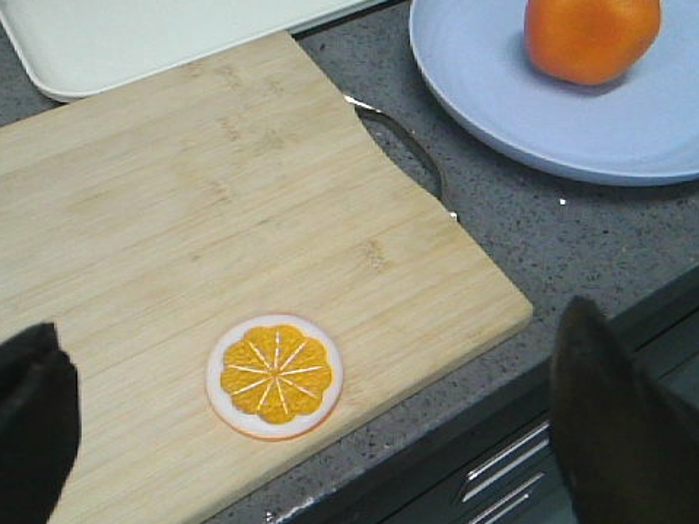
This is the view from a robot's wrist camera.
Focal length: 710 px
> Based on this photo, what's the distance between the orange slice at (x=275, y=383) and the wooden cutting board at (x=190, y=200)?
0.11 m
> Estimate the orange slice's real width, not how big it looks in the image.
0.06 m
> How far back from the lens is the orange slice?
0.30 m
